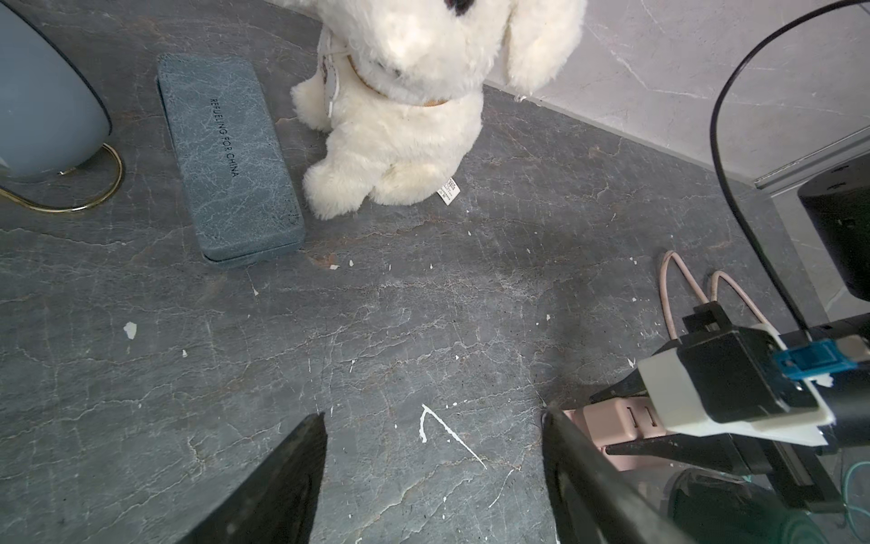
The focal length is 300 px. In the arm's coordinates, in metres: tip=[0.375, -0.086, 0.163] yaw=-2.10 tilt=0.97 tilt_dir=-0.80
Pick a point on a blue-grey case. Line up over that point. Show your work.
Blue-grey case: at (243, 205)
Spot straight below the gripper: (359, 422)
Gap right in the image ≈ -0.099 m
Gap up in the image ≈ 0.128 m
Image right, in the arm's axes = (cos(yaw), sin(yaw)) = (cos(-2.10), sin(-2.10)) = (-0.505, -0.863)
Image up, in the arm's axes = (-sin(yaw), cos(yaw)) = (0.863, -0.505)
Move = gap right × image right + gap up × image up = -0.099 × (-0.505, -0.863) + 0.128 × (0.863, -0.505) = (0.160, 0.021) m
Goal = tip + move = (0.375, -0.086) + (0.160, 0.021) = (0.535, -0.065) m
Length of the move = √(0.160² + 0.021²) = 0.161 m
Already lined up (within 0.02 m)? 0.161 ≥ 0.02, so no
